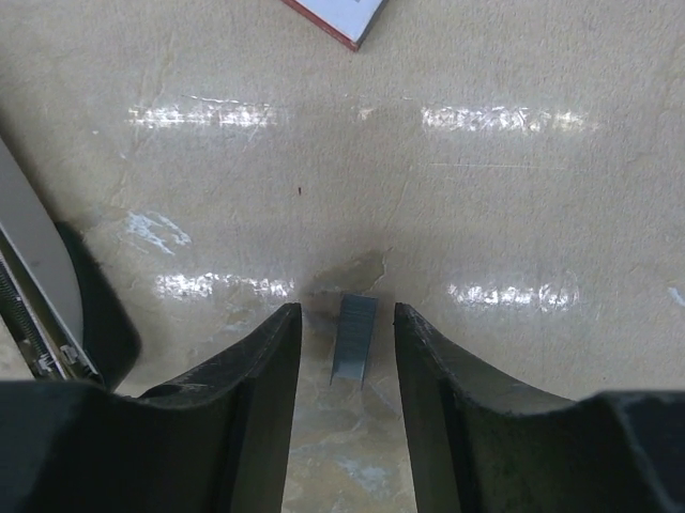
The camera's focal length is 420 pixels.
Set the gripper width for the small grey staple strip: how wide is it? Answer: 1.3 cm
